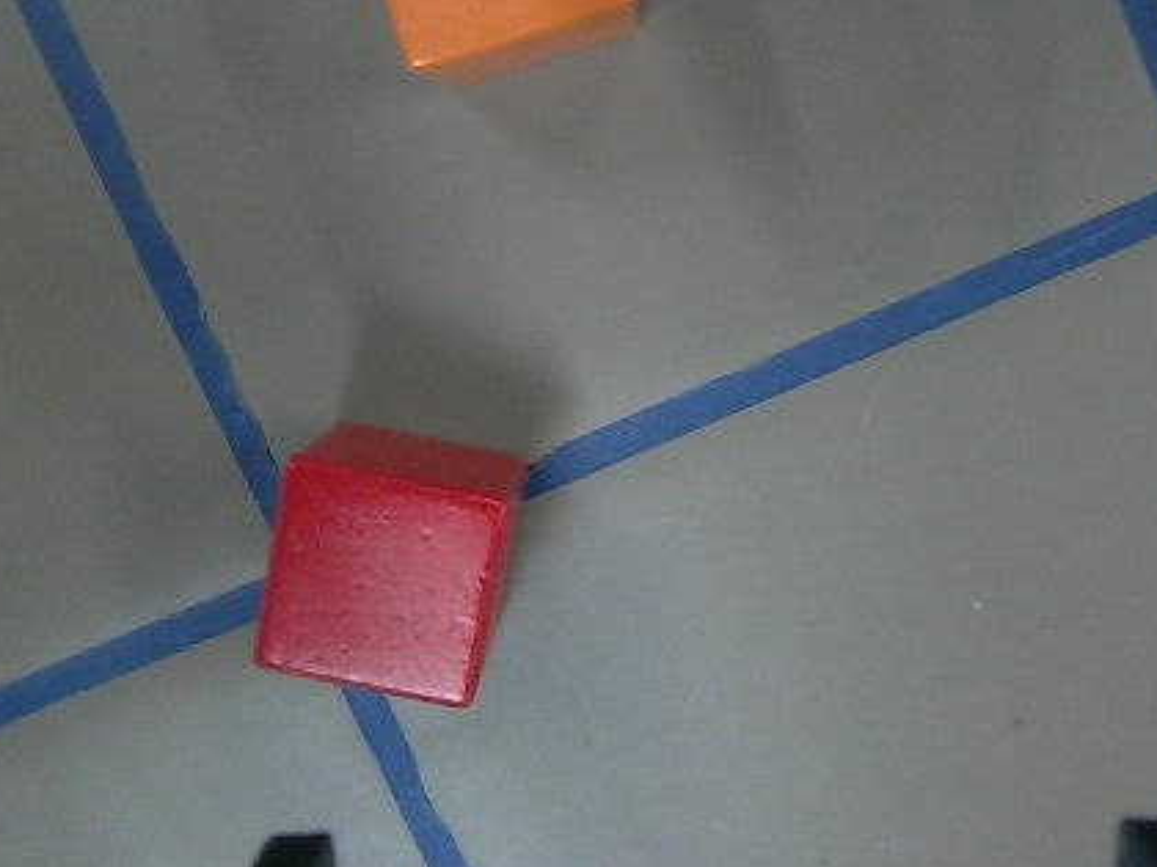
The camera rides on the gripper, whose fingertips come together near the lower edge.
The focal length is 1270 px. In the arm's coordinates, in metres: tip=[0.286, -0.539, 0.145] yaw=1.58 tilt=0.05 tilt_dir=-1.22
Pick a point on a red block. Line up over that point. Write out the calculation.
Red block: at (392, 524)
Spot straight below the gripper: (700, 550)
Offset right in the image ≈ -0.068 m
Offset up in the image ≈ 0.020 m
Image right, in the arm's axes = (cos(yaw), sin(yaw)) = (cos(1.58), sin(1.58)) = (-0.009, 1.000)
Image up, in the arm's axes = (-sin(yaw), cos(yaw)) = (-1.000, -0.009)
Move = offset right × image right + offset up × image up = -0.068 × (-0.009, 1.000) + 0.020 × (-1.000, -0.009) = (-0.019, -0.068) m
Goal = tip + move = (0.286, -0.539) + (-0.019, -0.068) = (0.267, -0.607) m
Distance to move = √((-0.019)² + (-0.068)²) = 0.071 m
Lined up already (within 0.02 m)? 0.071 ≥ 0.02, so no
